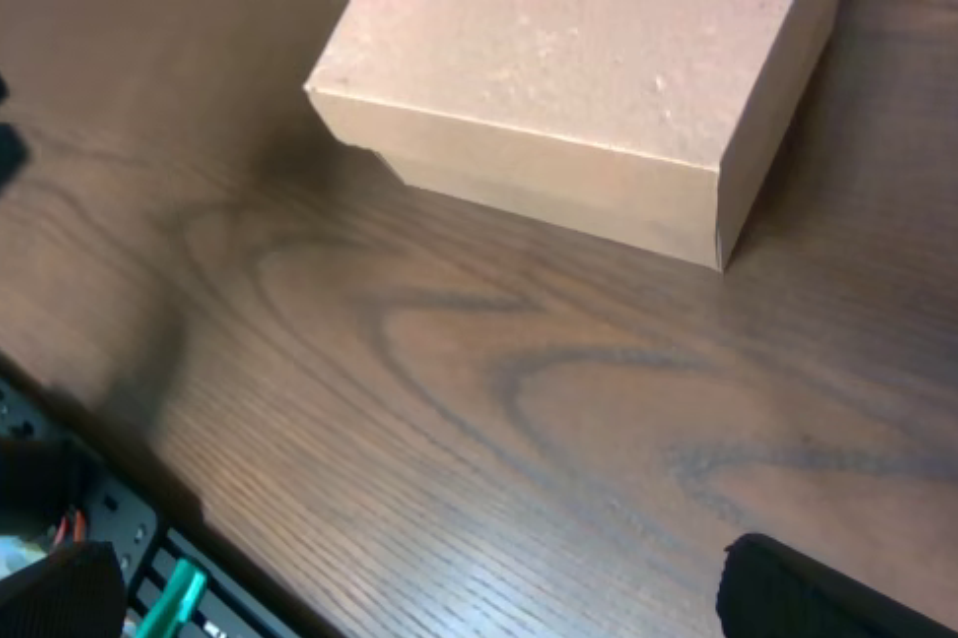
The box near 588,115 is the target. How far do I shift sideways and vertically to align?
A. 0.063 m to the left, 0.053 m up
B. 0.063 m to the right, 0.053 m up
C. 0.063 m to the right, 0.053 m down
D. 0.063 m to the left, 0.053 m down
B.
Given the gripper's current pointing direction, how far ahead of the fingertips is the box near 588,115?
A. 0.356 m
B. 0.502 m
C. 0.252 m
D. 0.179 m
D.
